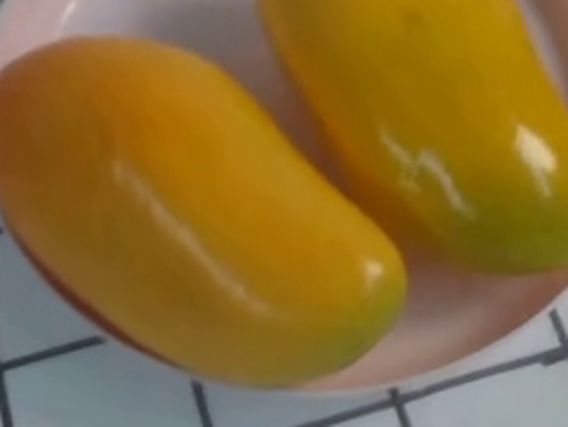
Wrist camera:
### To slide the fruit @ (144,180) until it touches the mango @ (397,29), which way, right or left, must the fruit @ (144,180) be pushed as seen in the image?
Right.

### From the camera's spot, on which side of the fruit @ (144,180) should I tell someone to look for the mango, left or right?
Right.

### Moving your eyes upward from the bottom of the picture, which do you hit first: the fruit @ (144,180) or the mango?
The fruit.

